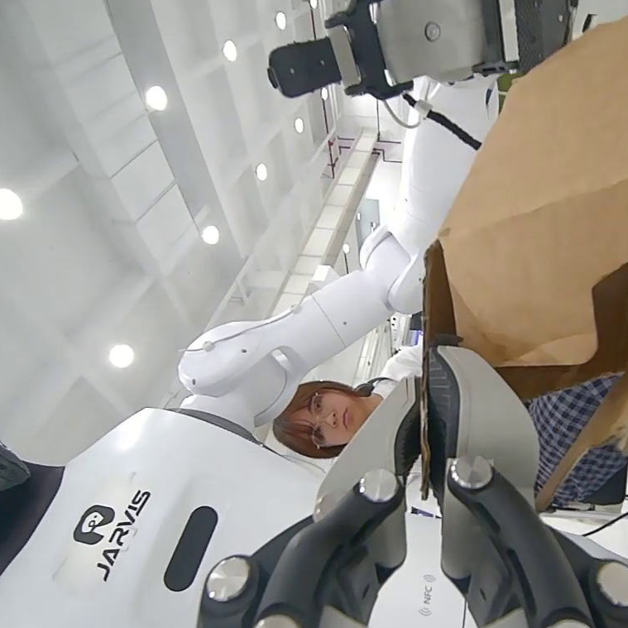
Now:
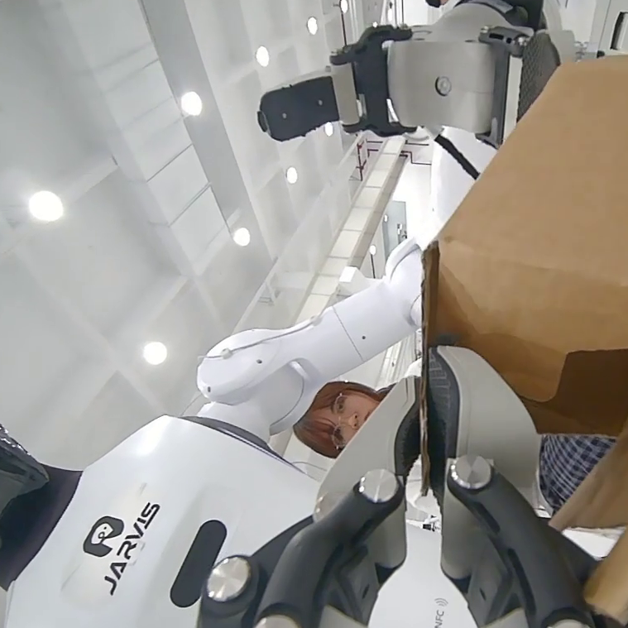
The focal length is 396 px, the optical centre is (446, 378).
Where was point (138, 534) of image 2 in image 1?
[130, 520]
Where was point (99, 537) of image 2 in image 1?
[90, 525]
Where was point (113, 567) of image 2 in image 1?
[106, 554]
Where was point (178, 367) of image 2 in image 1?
[146, 370]
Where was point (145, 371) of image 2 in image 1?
[111, 375]
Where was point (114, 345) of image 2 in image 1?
[78, 348]
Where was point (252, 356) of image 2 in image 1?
[236, 346]
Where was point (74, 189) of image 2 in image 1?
[33, 186]
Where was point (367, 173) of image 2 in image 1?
[339, 171]
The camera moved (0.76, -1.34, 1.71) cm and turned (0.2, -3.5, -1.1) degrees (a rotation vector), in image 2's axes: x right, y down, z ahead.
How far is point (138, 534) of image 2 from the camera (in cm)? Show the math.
In image 1: (130, 520)
Lens distortion: too large to triangulate
Depth by eye: about 30.7 cm
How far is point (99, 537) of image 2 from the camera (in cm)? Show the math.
In image 1: (90, 525)
Lens distortion: too large to triangulate
Depth by eye: about 30.4 cm
